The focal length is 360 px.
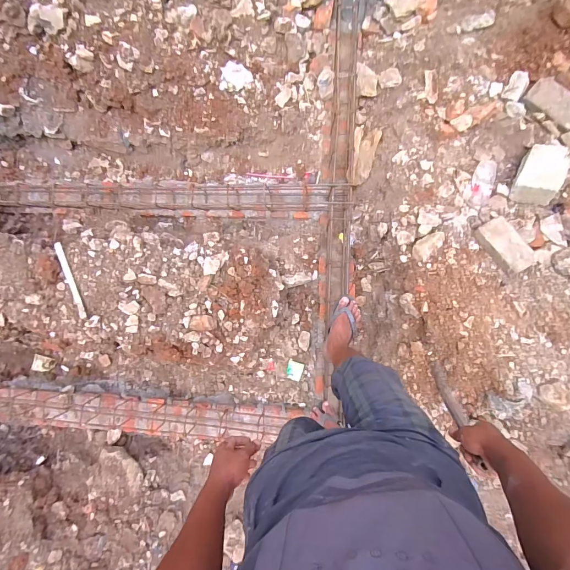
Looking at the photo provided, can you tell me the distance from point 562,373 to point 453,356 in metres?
0.328

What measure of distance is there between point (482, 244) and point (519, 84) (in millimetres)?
604

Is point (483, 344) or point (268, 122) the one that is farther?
point (268, 122)

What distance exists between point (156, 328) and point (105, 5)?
1169mm

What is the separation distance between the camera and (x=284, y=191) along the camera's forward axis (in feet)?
5.049

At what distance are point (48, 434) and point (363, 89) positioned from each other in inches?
79.82

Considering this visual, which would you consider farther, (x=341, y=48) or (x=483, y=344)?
(x=341, y=48)

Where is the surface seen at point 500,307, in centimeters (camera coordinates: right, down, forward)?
(73.2, 7.7, 120.9)

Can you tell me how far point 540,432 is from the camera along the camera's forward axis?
120.1 cm

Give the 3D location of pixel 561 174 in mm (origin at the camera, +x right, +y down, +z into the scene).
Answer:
(923, -370, 1191)

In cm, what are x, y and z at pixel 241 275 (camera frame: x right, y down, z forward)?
(-16.3, -3.6, 132.5)

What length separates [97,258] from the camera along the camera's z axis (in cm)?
123.2

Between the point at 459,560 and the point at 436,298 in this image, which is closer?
the point at 459,560

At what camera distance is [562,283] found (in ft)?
3.999

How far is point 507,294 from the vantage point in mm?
1227

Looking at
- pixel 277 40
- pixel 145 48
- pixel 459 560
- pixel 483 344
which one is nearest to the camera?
pixel 459 560

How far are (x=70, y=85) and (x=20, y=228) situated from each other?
62.5 cm

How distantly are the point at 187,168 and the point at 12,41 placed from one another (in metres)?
0.739

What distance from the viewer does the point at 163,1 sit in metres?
1.352

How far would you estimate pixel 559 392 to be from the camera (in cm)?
113.4

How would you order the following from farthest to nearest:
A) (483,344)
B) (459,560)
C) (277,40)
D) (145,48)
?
1. (277,40)
2. (145,48)
3. (483,344)
4. (459,560)

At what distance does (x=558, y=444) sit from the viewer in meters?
1.186

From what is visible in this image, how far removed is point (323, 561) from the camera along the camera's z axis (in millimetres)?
288
